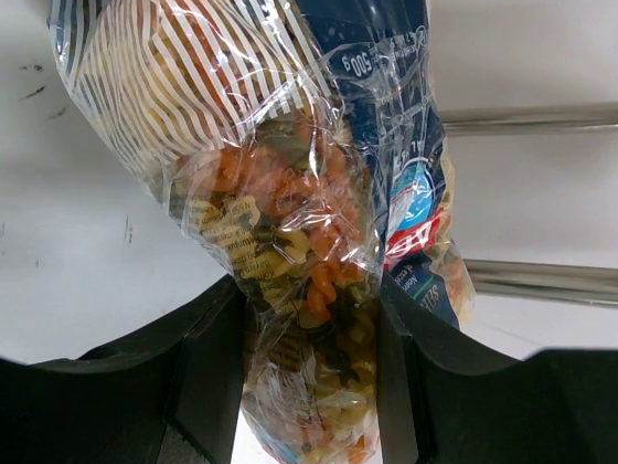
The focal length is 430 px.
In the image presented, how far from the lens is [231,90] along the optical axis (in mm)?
98

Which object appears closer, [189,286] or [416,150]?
[416,150]

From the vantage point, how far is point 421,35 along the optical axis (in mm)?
130

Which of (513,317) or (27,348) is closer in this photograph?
(27,348)

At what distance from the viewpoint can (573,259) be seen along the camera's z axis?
39.3cm

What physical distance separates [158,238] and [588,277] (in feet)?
0.912

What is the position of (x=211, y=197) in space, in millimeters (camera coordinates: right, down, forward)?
(-23, -8, 105)

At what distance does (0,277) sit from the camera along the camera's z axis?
0.647ft

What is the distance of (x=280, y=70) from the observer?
10.0 cm

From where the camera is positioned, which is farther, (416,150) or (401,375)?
(416,150)

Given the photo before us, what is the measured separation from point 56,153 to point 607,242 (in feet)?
1.419

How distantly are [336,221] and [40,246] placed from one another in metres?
0.172

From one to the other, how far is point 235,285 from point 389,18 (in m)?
0.085

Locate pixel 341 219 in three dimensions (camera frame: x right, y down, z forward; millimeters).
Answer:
(8, -3, 109)

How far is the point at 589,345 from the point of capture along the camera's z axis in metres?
0.386

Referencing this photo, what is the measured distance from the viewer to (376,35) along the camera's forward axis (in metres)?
0.112

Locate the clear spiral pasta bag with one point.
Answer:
(296,211)

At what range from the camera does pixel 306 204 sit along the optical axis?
105 mm
